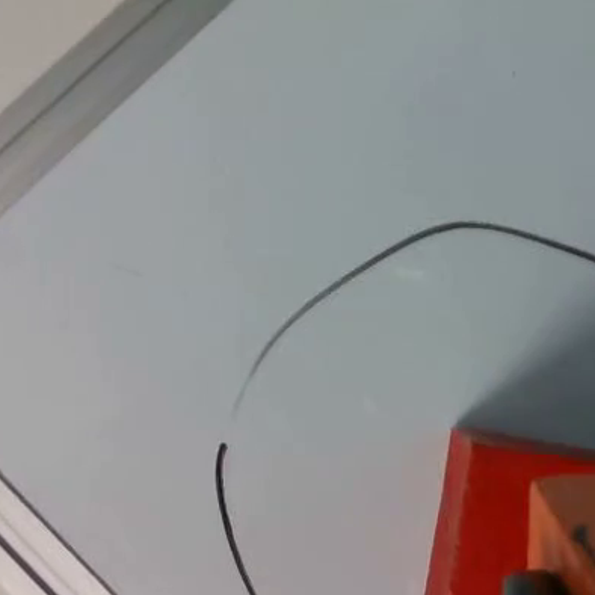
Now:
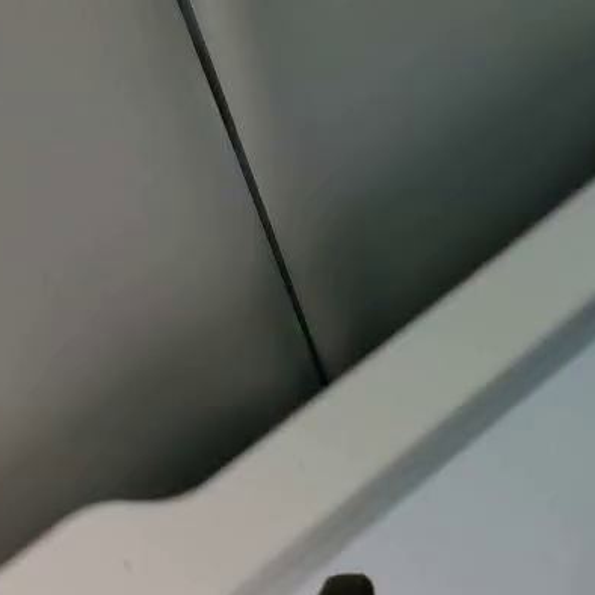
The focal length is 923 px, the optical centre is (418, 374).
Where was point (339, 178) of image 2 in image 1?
out of view
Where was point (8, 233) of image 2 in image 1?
out of view
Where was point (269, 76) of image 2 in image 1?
out of view
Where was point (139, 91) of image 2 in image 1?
out of view
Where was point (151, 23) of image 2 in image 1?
out of view
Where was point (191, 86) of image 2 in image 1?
out of view
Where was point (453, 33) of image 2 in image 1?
out of view
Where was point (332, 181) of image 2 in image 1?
out of view
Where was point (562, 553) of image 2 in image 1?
[500, 188]
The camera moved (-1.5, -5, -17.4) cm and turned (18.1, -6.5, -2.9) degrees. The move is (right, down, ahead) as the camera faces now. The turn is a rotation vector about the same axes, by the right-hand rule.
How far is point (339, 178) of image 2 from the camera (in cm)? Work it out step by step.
In image 1: out of view, so can't triangulate
Depth ≈ 45.8 cm
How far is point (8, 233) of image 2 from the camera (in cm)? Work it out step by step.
In image 1: out of view, so can't triangulate
Depth ≈ 33.7 cm
